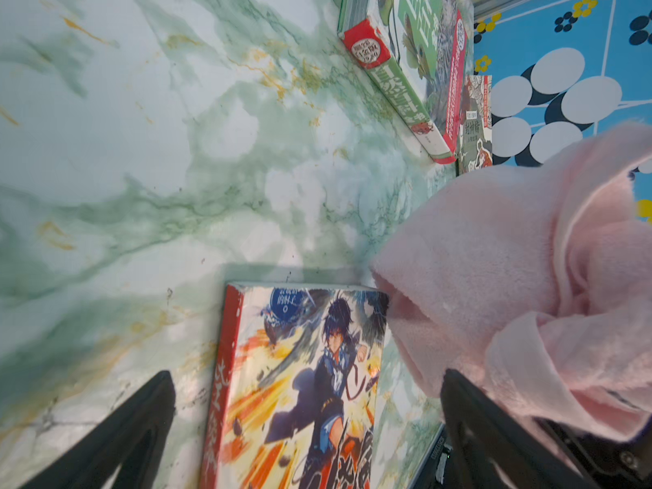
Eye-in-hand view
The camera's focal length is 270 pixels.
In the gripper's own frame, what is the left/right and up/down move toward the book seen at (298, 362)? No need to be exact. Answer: Move 2 mm left and 51 mm down.
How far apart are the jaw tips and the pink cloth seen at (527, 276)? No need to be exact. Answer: It measures 133 mm.
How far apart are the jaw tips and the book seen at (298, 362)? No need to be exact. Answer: It measures 72 mm.
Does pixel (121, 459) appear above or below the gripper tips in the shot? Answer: In the shot, pixel (121, 459) is below the gripper tips.
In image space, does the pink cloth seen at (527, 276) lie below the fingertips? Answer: No.
